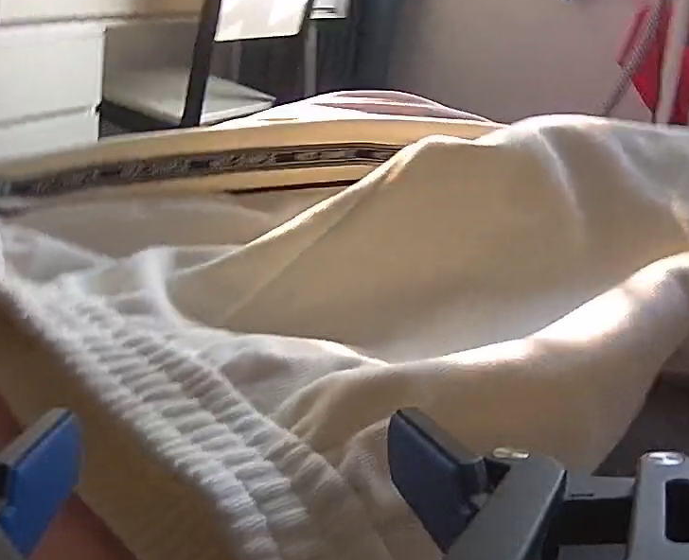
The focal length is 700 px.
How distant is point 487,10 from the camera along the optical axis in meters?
1.828

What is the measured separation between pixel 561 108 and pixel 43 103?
4.189 feet

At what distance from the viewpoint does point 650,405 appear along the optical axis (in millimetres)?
378

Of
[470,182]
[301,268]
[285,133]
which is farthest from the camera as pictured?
[285,133]

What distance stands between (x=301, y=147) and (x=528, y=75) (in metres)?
1.525

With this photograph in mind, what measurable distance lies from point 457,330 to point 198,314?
0.125m

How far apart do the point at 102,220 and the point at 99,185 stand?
0.037m

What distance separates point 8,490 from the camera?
0.089 meters

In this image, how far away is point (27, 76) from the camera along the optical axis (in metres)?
1.174

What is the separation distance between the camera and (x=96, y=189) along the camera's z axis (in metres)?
0.400

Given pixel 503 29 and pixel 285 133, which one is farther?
pixel 503 29

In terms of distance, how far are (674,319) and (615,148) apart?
18.0 centimetres

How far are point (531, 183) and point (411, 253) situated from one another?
94 mm

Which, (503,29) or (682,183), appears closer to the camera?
(682,183)

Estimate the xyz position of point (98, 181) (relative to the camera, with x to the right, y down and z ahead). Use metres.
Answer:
(-0.147, -0.060, 0.403)

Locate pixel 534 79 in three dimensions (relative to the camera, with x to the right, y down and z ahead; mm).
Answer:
(519, -526, 1793)

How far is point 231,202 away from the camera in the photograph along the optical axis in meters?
0.418

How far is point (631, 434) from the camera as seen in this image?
0.352 metres

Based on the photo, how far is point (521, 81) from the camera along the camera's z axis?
181.6 centimetres

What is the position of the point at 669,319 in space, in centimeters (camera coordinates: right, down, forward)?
(15.1, 1.9, 30.1)

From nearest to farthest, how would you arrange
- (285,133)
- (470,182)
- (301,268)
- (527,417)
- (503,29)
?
(527,417), (301,268), (470,182), (285,133), (503,29)

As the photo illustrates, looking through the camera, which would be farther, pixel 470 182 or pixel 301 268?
pixel 470 182

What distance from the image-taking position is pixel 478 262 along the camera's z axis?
0.372 m
